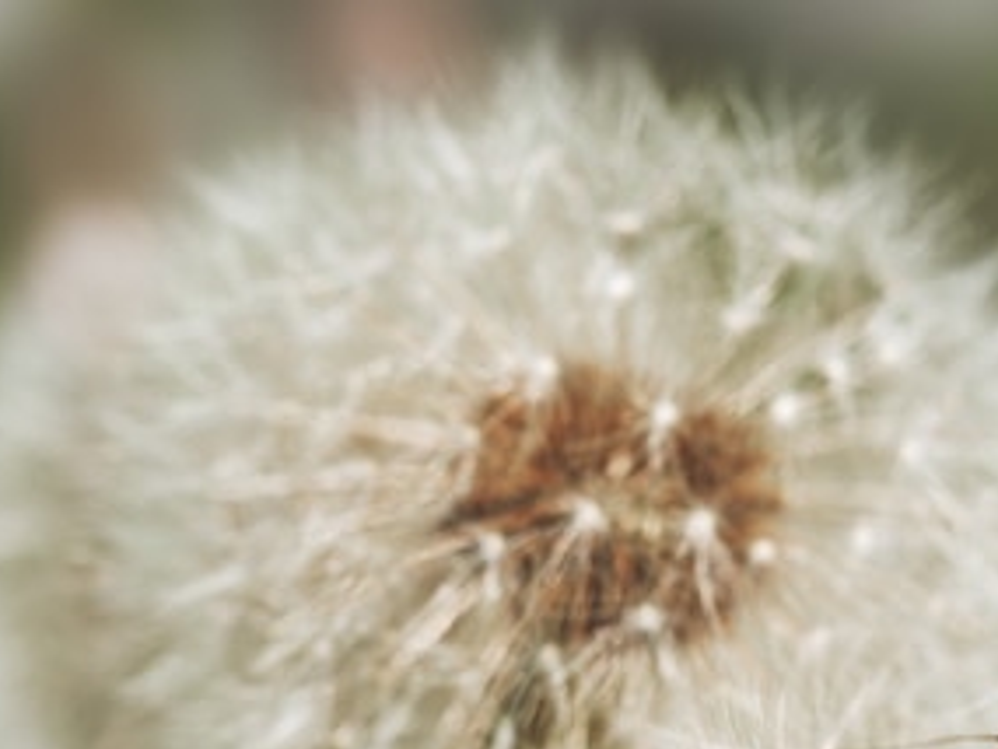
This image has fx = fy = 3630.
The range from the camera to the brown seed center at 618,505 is 15.6 centimetres.
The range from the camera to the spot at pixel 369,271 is 16.5 centimetres.
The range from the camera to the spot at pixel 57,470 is 18.2 centimetres.
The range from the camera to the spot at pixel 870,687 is 15.1 centimetres.
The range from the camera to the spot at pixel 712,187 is 16.7 centimetres.
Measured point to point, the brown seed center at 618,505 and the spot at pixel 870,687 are 1.5 centimetres apart.
